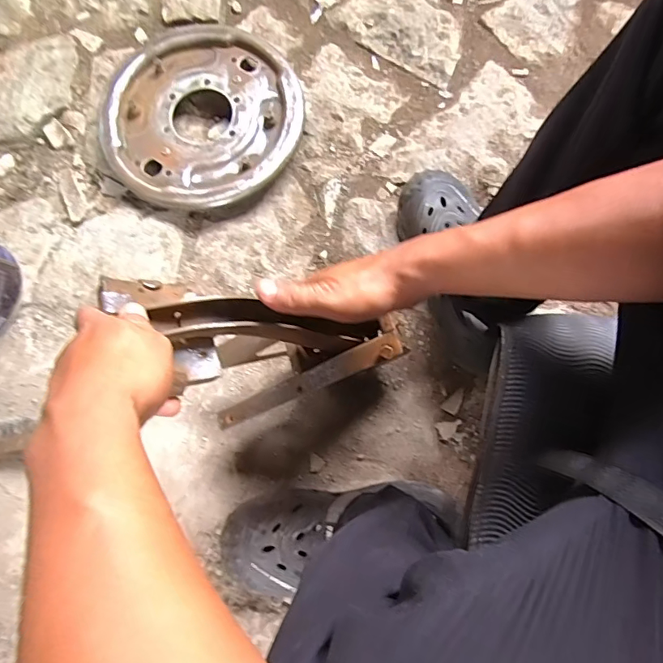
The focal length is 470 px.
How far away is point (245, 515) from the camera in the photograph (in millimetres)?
554

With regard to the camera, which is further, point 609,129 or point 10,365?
point 10,365

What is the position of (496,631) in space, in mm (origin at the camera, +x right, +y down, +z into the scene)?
(73, 133, 209)

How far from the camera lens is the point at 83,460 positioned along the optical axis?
0.206 meters

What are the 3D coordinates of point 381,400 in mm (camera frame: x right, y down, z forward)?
(67, 93, 637)

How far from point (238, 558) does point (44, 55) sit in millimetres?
814

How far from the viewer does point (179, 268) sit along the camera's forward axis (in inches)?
26.98

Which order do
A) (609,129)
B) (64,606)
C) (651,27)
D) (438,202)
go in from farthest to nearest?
(438,202)
(609,129)
(651,27)
(64,606)

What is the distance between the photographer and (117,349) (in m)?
0.269

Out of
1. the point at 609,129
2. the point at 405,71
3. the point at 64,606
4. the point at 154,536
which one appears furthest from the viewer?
the point at 405,71

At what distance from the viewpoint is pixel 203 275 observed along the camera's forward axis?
0.685 m

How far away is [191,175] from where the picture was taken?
2.231 feet

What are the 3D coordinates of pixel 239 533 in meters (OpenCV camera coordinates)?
(-0.105, 0.231, 0.540)

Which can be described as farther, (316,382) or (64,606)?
(316,382)

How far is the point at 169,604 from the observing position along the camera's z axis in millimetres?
164

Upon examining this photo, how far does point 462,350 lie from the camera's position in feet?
1.992

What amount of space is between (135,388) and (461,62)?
0.729 m

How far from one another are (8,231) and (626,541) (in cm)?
80.8

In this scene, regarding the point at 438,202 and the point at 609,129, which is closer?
the point at 609,129

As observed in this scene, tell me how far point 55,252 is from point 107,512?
606mm

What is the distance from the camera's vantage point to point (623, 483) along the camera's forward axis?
0.284 meters

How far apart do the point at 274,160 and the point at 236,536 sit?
19.58 inches

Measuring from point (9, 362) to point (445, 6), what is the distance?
2.808 ft
